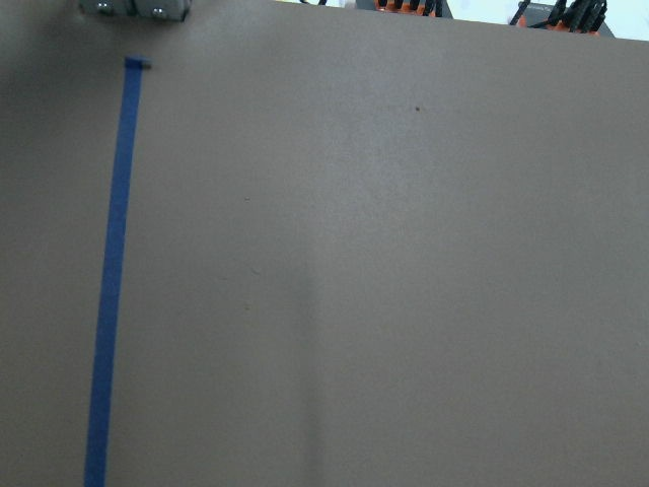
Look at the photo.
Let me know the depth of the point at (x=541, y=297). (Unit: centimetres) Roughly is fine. About 30 cm.
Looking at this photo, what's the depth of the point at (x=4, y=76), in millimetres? About 281 mm.
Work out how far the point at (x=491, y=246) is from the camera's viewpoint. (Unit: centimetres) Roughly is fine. About 30 cm.
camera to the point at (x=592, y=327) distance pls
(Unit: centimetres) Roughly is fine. About 30 cm.
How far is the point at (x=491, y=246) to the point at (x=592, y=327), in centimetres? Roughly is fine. About 8 cm.
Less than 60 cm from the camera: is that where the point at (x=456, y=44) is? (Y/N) Y.
